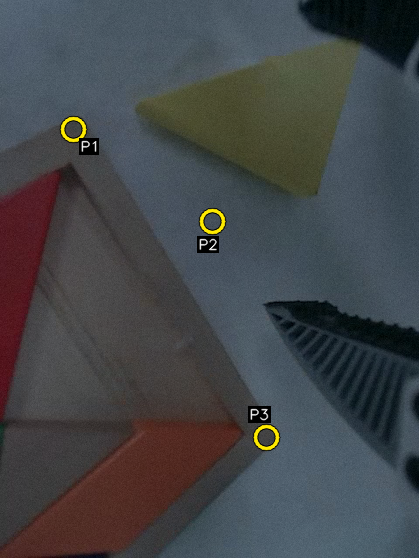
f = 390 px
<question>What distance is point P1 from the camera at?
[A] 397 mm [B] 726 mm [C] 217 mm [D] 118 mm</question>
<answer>D</answer>
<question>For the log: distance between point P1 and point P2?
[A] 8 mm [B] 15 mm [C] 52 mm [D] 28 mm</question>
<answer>C</answer>
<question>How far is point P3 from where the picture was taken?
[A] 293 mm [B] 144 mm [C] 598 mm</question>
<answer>B</answer>
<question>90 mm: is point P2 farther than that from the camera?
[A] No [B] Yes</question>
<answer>B</answer>
